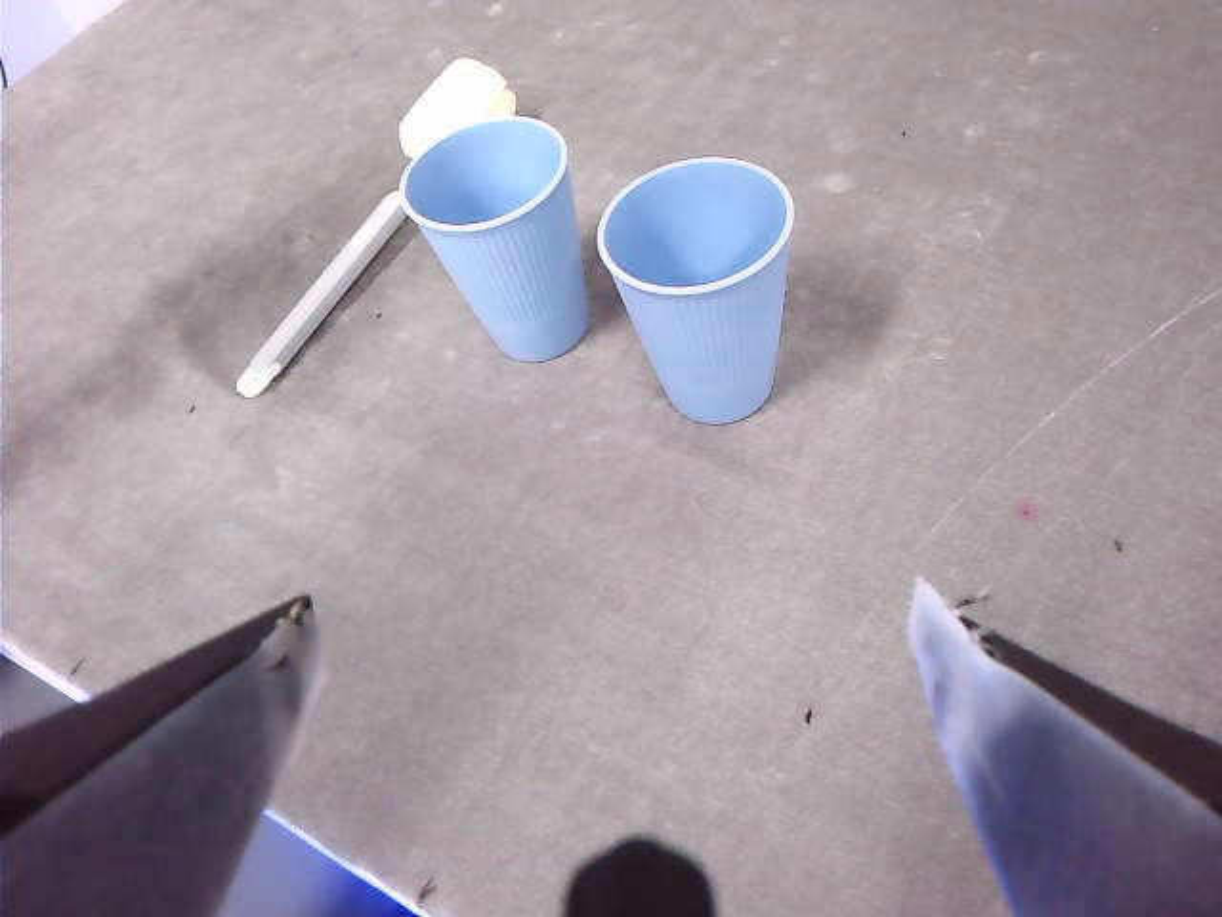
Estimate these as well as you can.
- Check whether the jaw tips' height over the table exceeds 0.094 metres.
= yes
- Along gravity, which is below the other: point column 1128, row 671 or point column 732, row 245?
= point column 1128, row 671
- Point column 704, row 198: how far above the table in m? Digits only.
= 0.089
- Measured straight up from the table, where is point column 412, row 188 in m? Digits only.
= 0.104
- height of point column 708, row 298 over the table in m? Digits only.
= 0.099
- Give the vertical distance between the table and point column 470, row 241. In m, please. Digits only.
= 0.098
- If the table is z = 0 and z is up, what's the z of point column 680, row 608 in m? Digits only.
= 0.000
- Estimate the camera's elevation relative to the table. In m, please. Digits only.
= 0.350
